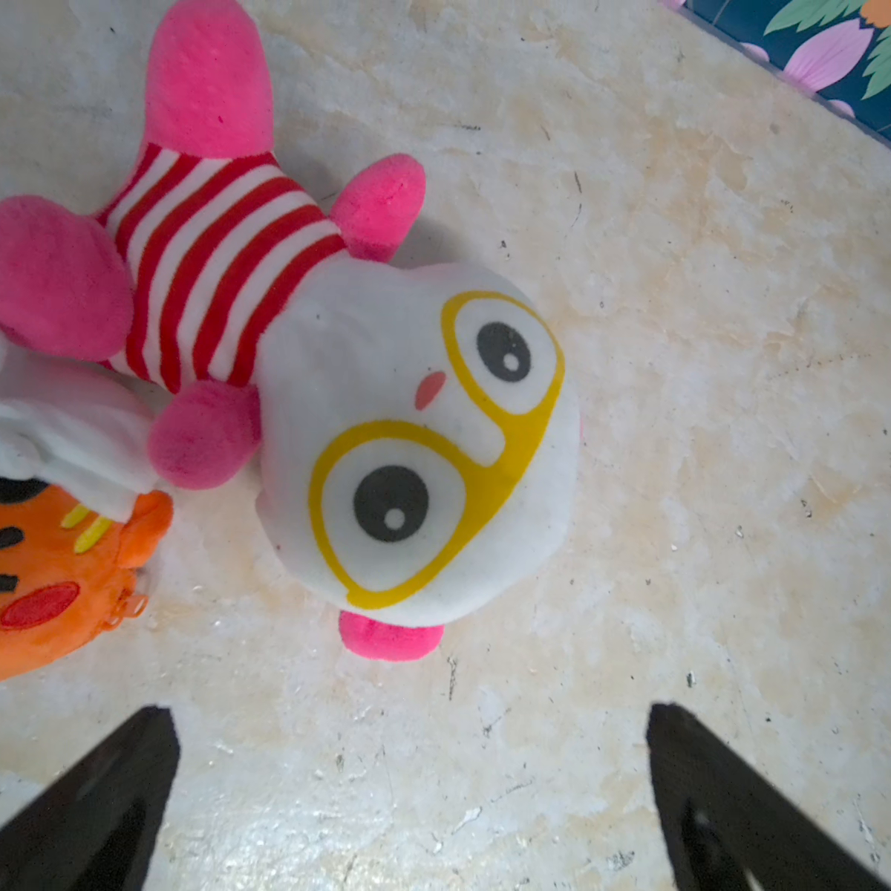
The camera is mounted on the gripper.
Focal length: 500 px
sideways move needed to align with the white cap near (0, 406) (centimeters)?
Measured left/right from the fingertips, the white cap near (0, 406) sits 10.7 cm left.
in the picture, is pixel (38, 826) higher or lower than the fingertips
In the picture, pixel (38, 826) appears lower than the fingertips.
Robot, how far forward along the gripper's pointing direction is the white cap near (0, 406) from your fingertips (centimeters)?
Counting only the direction the gripper points, the white cap near (0, 406) is ahead of the jaw tips by 5.5 cm.
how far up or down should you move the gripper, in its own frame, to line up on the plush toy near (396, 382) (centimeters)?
In the gripper frame, the vertical correction needed to align with the plush toy near (396, 382) is 4.1 cm up.
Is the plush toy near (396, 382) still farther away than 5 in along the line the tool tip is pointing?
no
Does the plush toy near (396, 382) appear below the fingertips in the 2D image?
No.
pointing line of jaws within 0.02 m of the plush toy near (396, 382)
no
